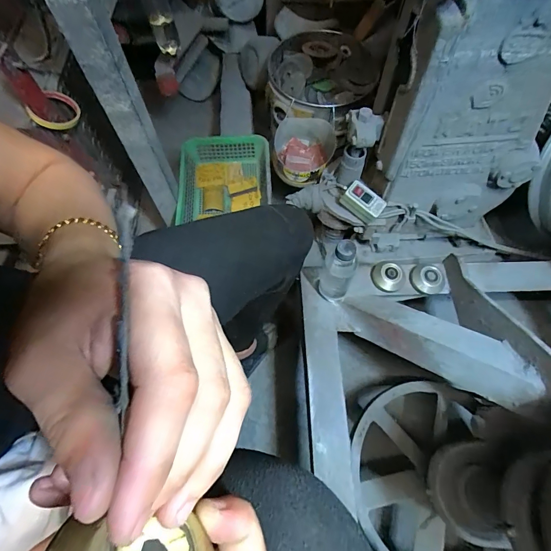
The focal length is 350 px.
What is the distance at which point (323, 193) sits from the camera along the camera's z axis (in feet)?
2.373

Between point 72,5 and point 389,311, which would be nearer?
point 72,5

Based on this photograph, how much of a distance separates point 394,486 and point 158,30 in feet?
3.286

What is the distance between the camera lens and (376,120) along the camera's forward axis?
56.8cm

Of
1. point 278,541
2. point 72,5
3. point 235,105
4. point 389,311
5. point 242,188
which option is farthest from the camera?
point 235,105

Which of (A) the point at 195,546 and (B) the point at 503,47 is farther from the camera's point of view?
(B) the point at 503,47

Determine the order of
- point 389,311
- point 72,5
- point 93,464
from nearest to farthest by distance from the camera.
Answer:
point 93,464
point 72,5
point 389,311

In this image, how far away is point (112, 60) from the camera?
45.3 cm

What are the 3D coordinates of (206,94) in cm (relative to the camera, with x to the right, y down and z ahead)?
(-22.7, -60.1, 108.5)

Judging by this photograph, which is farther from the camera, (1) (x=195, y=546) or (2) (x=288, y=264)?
(2) (x=288, y=264)

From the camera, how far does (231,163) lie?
853 millimetres

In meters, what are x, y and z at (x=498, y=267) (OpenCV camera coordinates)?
(0.432, -0.020, 0.660)

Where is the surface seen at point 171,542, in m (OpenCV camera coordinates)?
(-0.037, 0.093, 0.135)

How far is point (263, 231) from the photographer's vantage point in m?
0.486

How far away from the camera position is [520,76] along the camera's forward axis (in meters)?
0.436

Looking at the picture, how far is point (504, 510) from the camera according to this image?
361 millimetres

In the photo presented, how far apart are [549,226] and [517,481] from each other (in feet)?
1.665

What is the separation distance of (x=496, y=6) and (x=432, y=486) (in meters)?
0.622

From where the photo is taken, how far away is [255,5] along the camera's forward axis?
2.932ft

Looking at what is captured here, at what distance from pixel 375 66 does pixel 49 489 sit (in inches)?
36.31

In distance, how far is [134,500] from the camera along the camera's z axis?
0.108m

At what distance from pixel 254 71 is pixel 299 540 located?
106.1cm

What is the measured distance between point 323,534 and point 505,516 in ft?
0.919
